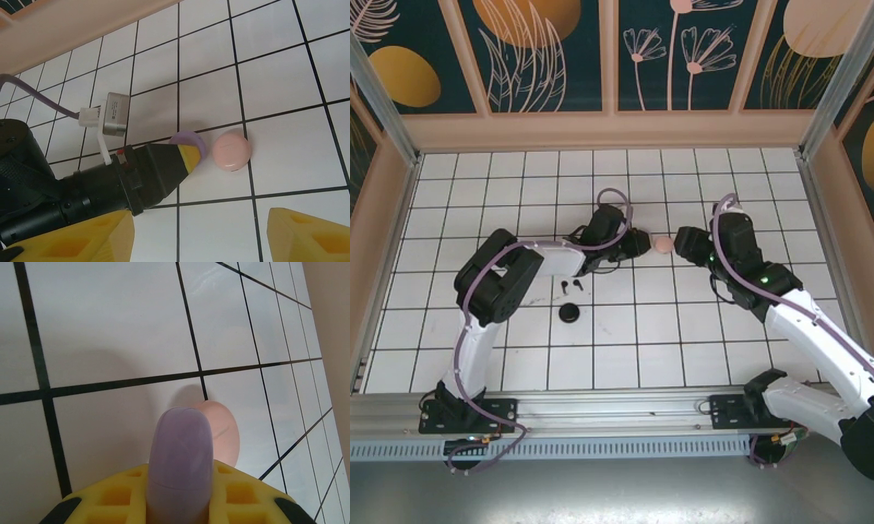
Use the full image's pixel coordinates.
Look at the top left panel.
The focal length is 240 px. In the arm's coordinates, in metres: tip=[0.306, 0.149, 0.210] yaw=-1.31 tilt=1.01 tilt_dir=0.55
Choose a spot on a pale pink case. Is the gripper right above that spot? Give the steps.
Pale pink case: at (232, 150)
Spot straight below the gripper: (278, 243)
Offset right in the picture: about -0.034 m
Offset up in the picture: about 0.104 m
Picture right, in the arm's axes = (cos(yaw), sin(yaw)) = (cos(-1.31), sin(-1.31)) = (0.258, -0.966)
Picture up, in the arm's axes = (-sin(yaw), cos(yaw)) = (0.966, 0.258)
Move = offset right * picture right + offset up * picture up = -0.034 * (0.258, -0.966) + 0.104 * (0.966, 0.258) = (0.092, 0.060) m
Target = tip + move = (0.306, 0.149) + (0.092, 0.060) = (0.398, 0.209) m
Distance to move = sqrt(0.092^2 + 0.060^2) = 0.110 m
Lined up (within 0.02 m)? 0.110 >= 0.02, so no
